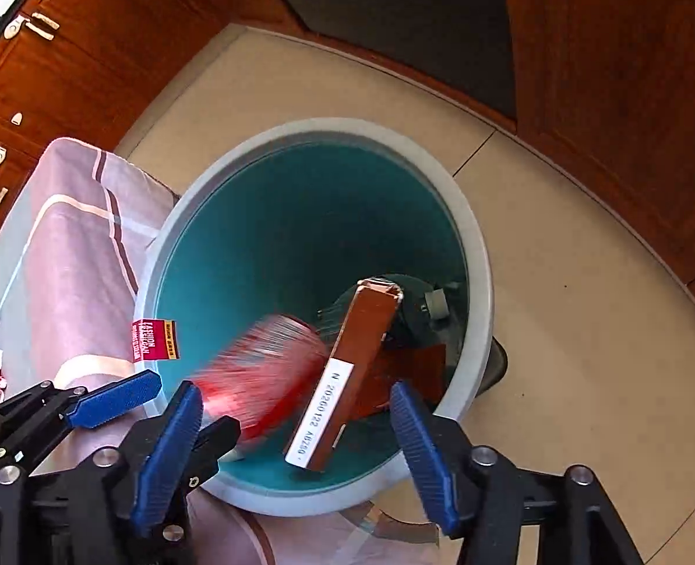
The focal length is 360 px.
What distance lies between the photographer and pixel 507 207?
584mm

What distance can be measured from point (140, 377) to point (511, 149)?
68.6 cm

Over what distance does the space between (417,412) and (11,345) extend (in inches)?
14.43

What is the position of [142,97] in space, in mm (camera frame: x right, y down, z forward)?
(-705, -680, 1006)

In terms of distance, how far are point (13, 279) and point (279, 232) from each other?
1.017 ft

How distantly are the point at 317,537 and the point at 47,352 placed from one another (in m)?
0.26

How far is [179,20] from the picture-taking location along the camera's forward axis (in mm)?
892

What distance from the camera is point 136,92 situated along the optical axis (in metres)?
0.98

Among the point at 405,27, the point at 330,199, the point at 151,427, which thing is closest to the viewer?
the point at 151,427

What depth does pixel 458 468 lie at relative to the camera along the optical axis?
0.249 feet

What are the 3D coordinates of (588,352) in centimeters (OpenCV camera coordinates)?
(39.1, 10.4, 47.2)

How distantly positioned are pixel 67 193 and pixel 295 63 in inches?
33.12

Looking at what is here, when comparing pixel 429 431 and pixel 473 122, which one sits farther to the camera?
pixel 473 122

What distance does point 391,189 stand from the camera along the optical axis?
0.749 feet

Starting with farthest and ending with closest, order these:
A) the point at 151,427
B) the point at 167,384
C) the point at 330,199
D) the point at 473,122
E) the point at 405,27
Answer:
the point at 473,122 > the point at 405,27 > the point at 330,199 > the point at 167,384 > the point at 151,427

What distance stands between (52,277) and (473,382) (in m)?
0.29

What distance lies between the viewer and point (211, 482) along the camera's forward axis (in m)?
0.17

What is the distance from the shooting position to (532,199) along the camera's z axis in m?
0.57

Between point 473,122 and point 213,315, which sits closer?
point 213,315

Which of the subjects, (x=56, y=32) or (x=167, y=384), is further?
(x=56, y=32)

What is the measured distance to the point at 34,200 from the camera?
0.29 metres

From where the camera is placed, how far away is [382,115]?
74.3cm

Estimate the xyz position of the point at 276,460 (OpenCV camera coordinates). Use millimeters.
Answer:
(-41, 109, 197)
